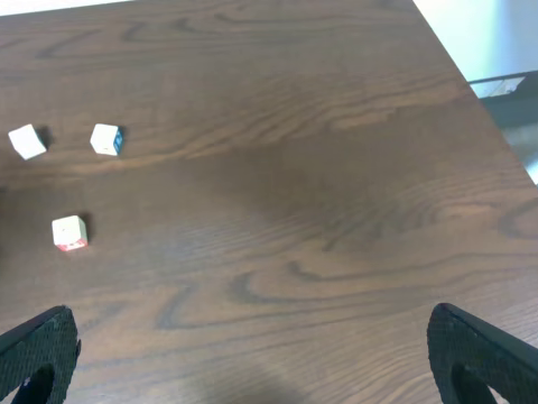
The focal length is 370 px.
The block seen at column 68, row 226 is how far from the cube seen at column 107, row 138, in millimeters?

130 millimeters

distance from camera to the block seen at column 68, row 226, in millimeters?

436 millimeters

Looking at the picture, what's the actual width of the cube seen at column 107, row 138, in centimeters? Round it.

4 centimeters

